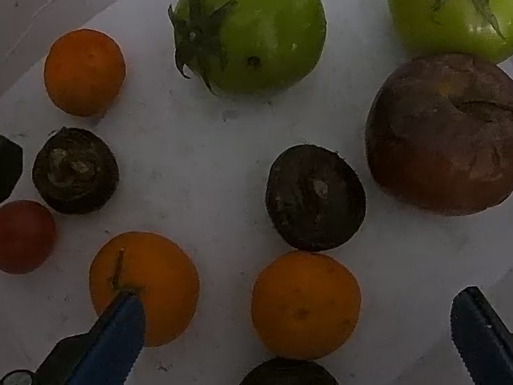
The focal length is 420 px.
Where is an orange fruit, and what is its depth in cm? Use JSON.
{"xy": [306, 298], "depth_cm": 15.2}
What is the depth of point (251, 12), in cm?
14.7
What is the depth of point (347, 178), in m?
0.173
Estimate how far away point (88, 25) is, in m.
0.201
